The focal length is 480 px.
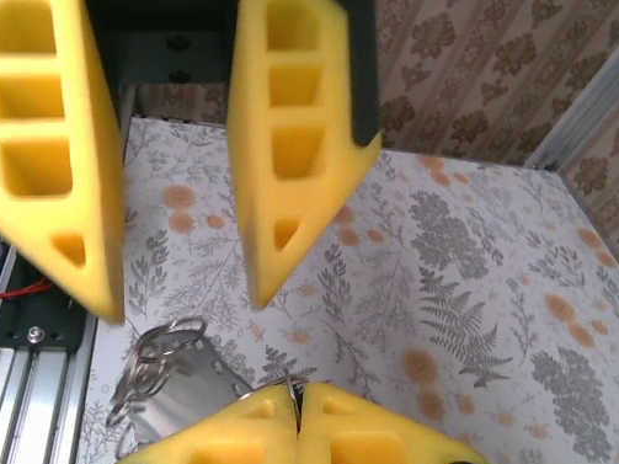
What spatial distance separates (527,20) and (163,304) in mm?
635

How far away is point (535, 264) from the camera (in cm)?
66.9

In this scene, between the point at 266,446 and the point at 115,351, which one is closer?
the point at 266,446

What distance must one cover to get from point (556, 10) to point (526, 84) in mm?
121

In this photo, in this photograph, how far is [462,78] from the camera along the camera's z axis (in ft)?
2.482

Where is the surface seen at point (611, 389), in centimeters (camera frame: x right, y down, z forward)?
(34.4, 18.0, 55.9)

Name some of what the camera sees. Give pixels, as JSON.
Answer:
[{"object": "silvery key", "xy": [195, 389]}]

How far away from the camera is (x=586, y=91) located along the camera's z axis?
0.802m

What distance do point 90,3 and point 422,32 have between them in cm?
66.8

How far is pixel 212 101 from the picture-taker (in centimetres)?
72.3

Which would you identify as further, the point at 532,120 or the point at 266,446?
the point at 532,120

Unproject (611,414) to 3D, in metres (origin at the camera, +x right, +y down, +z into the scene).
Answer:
(0.330, 0.199, 0.536)

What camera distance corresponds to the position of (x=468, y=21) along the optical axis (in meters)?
0.684

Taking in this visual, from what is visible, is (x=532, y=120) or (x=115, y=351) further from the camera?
(x=532, y=120)

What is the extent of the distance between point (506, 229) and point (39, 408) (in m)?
0.613

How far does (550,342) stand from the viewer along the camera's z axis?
581 millimetres

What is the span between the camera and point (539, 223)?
2.402ft

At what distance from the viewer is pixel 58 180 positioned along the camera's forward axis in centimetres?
9.0
